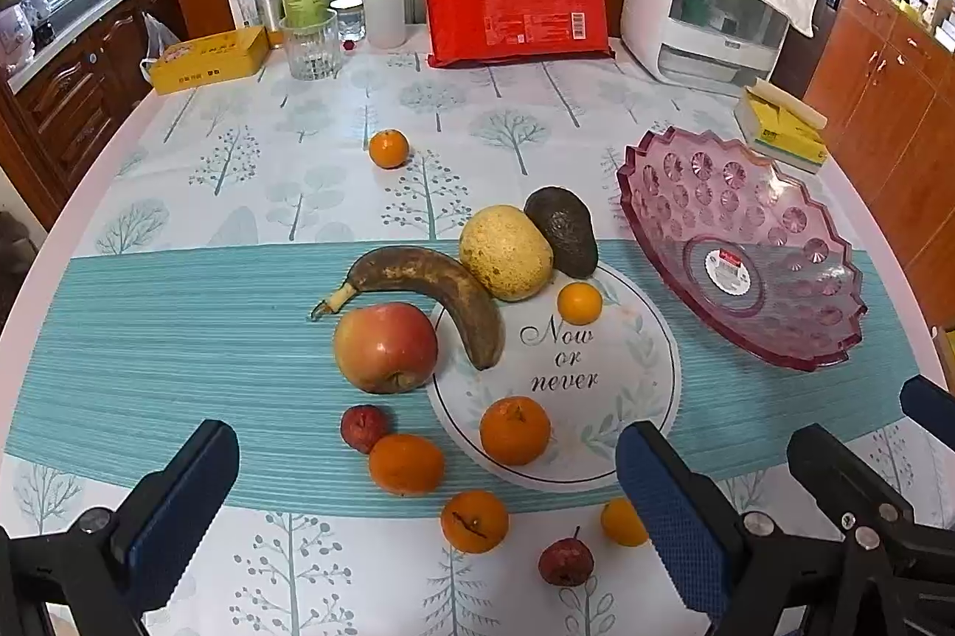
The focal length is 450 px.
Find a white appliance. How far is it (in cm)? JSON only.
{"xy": [697, 35], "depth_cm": 48.2}
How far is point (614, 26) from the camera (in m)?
0.651
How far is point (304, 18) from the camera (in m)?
0.586
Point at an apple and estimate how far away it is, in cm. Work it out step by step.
Location: (386, 348)
Opposite edges: (335, 359), (436, 339)
Size in pixels = √((436 - 335)² + (359 - 339)²) = 103 px
Real size ≈ 6.6 cm
Distance = focal length × real size / size in pixels = 450 × 6.6 / 103 = 28.8 cm
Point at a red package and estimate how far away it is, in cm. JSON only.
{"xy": [492, 8], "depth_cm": 51.6}
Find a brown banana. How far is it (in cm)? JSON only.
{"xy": [434, 274], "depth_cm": 34.1}
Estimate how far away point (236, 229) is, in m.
0.411
